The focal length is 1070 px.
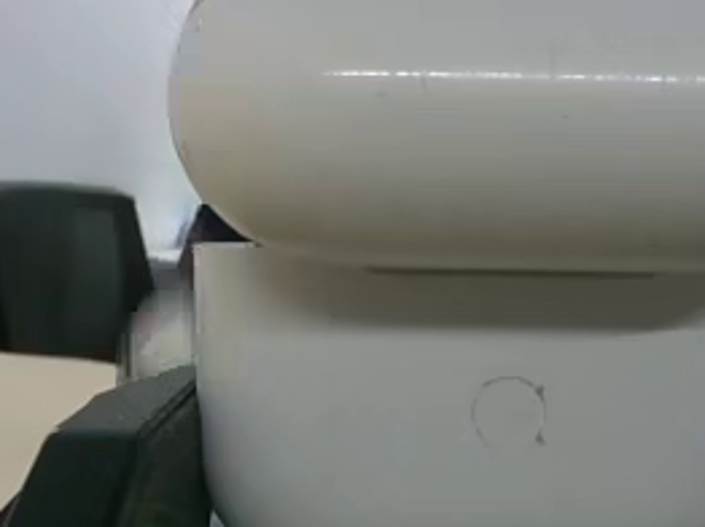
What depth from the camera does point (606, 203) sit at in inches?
2.95

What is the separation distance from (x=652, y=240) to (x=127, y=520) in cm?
4.2

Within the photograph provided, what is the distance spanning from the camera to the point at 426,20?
7.5 centimetres

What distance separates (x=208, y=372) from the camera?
90 mm

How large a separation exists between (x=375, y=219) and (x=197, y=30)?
0.72 inches

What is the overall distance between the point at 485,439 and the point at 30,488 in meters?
0.035

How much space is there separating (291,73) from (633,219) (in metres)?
0.026

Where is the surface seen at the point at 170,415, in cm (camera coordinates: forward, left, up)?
(8.8, 1.5, -1.3)

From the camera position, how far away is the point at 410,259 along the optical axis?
8.0 centimetres

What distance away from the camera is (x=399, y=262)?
8.1 centimetres

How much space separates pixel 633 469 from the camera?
0.084 m

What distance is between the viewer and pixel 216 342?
89 millimetres

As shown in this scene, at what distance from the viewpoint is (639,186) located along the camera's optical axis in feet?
0.243

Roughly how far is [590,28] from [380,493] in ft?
0.131

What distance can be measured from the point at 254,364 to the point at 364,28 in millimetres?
29

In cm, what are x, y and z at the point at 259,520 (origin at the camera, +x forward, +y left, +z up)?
(8.8, 0.8, -2.2)

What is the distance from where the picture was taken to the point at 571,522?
0.085 metres

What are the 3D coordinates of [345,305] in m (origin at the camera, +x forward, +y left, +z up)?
(0.085, 0.001, -0.003)
